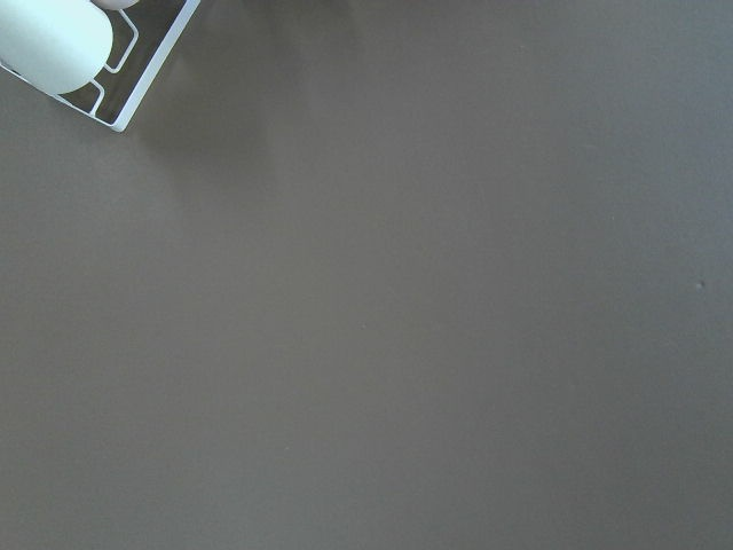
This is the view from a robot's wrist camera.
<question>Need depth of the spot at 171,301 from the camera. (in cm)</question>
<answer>44.3 centimetres</answer>
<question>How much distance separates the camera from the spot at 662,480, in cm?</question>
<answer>39.4 centimetres</answer>
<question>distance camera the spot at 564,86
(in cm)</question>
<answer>43.6 centimetres</answer>
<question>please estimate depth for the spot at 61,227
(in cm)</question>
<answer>46.0 centimetres</answer>
